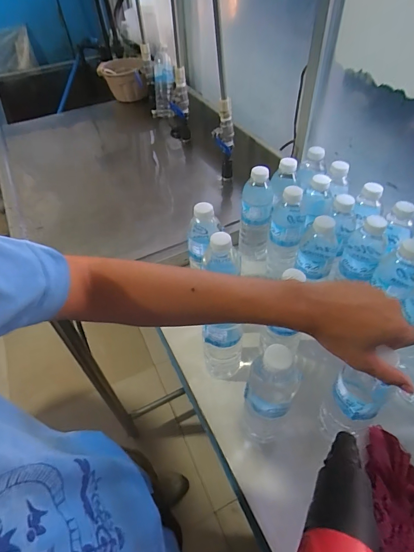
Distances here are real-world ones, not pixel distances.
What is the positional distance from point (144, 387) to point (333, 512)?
1339 mm

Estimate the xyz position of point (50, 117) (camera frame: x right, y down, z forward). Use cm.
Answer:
(-59.5, -60.2, 127.6)

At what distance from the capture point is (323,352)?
0.582m

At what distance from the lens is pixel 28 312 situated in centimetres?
27.4

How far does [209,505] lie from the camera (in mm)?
1230

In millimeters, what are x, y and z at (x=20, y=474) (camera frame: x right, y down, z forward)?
(-125, 133, 224)

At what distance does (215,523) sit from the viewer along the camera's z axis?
118.7cm

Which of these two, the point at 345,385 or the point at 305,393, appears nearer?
the point at 345,385

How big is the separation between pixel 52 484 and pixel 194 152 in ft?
3.191

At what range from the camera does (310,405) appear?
1.738 feet

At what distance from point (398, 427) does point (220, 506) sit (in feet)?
3.190

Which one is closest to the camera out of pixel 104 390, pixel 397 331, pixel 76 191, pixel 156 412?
pixel 397 331

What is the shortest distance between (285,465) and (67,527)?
1.034ft

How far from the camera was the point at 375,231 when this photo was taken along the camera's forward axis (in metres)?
0.510

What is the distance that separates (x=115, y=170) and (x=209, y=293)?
1.191 m

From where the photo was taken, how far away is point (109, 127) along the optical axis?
1.290 meters

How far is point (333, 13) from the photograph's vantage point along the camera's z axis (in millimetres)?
572

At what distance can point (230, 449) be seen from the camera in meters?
0.499

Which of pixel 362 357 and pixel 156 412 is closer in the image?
pixel 362 357

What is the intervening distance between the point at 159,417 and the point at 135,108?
123.3 centimetres

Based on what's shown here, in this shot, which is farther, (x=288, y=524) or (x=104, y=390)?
(x=104, y=390)

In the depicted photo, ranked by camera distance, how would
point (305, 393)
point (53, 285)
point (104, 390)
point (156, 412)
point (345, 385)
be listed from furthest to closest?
point (156, 412) → point (104, 390) → point (305, 393) → point (345, 385) → point (53, 285)

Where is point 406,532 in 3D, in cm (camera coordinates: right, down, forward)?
(24.4, 31.4, 41.2)
